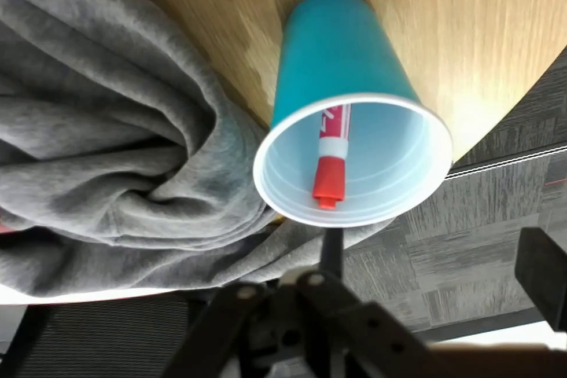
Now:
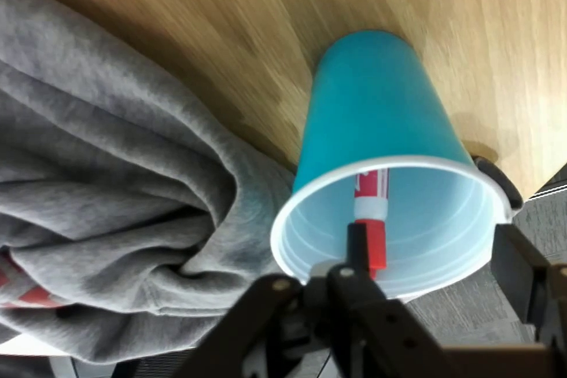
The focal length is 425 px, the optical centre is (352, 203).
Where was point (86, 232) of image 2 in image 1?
[56, 152]
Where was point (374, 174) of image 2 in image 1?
[339, 117]
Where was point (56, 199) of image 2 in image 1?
[28, 115]
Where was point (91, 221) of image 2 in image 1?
[63, 142]
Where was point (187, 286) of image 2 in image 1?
[157, 211]
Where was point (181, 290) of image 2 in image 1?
[151, 214]
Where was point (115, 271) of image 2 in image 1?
[83, 193]
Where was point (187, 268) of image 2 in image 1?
[157, 194]
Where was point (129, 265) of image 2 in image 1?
[98, 188]
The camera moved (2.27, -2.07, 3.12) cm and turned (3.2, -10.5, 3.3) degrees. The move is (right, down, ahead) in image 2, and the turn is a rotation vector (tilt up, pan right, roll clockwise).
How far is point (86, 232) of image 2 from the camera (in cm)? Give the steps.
Match in image 1: (56, 152)
Lens distortion: small
With the camera's turn undone = (56, 152) rotated by (-3.2, 10.5, -3.3) degrees = (159, 193)
Disparity in x = 159 - 86 = 73 px
Pixels from centre = 159 - 352 = -193 px
Depth = (focal length * move right - pixels from centre * move ahead) / disparity = (425 * 2.27 - (-193) * 3.12) / 73 = (964.75 - (-602.16)) / 73 = 1566.91 / 73 = 21.5 cm
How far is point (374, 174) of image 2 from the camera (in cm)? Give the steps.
Match in image 1: (339, 117)
Lens distortion: small
With the camera's turn undone = (339, 117) rotated by (-3.2, 10.5, -3.3) degrees = (413, 139)
Disparity in x = 413 - 374 = 39 px
Pixels from centre = 413 - 352 = 61 px
Depth = (focal length * move right - pixels from centre * move ahead) / disparity = (425 * 2.27 - 61 * 3.12) / 39 = (964.75 - 190.32) / 39 = 774.43 / 39 = 19.9 cm
